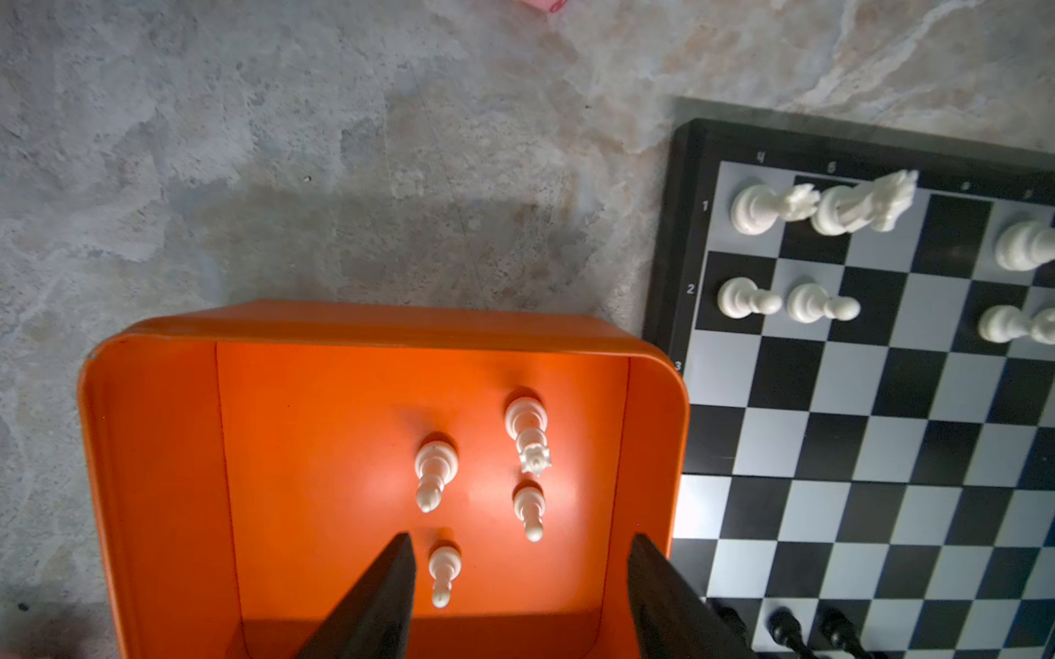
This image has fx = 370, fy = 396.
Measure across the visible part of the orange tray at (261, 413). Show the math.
Actual size ≈ 18.4 cm
Edge pixels: (91, 479), (678, 479)
Size in the image = 678 - 91 = 587 px
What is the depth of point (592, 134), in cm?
15.9
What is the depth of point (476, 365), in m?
0.170
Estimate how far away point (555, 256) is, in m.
0.167
